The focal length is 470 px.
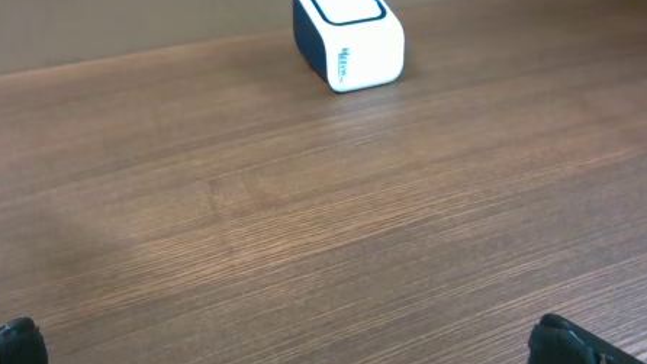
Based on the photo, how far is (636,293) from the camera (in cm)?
30.0

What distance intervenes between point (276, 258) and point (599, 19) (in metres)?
0.603

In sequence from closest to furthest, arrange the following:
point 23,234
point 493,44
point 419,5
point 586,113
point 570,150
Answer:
point 23,234 < point 570,150 < point 586,113 < point 493,44 < point 419,5

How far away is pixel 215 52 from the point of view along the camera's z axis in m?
0.558

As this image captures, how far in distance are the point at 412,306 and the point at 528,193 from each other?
0.149m

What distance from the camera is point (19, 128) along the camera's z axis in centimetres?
42.4

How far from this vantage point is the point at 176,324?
0.270 metres

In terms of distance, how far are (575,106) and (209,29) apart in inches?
16.64

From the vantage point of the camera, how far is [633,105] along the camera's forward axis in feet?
1.584

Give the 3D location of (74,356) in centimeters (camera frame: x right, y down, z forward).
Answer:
(-13.8, 9.6, 25.1)

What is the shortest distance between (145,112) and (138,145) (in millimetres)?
58

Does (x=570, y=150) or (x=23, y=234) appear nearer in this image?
(x=23, y=234)

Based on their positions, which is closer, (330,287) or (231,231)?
(330,287)

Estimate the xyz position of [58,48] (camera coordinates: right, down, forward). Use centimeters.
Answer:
(-30.7, -15.5, 52.2)

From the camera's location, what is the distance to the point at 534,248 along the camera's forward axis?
0.326 meters

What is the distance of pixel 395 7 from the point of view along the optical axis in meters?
0.681

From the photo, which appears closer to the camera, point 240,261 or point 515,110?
point 240,261

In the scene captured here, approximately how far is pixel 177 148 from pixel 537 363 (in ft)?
1.183

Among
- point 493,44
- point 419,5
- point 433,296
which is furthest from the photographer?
point 419,5

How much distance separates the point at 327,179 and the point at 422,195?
75 millimetres

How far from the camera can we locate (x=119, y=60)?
1.774 feet

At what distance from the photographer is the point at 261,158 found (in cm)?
39.6

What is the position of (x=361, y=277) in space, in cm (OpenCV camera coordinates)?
(2.4, 6.1, 30.1)
